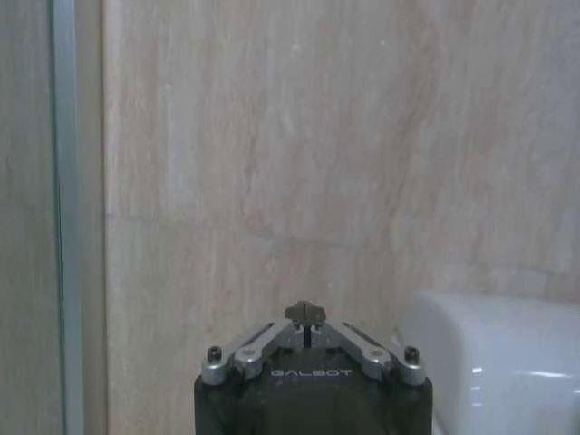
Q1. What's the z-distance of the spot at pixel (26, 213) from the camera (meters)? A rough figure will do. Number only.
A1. 0.31

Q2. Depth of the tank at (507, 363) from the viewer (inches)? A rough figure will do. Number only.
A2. 8

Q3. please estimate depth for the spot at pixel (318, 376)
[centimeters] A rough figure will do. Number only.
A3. 12

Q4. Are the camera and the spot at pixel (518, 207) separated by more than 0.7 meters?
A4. no

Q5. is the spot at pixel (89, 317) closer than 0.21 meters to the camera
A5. no

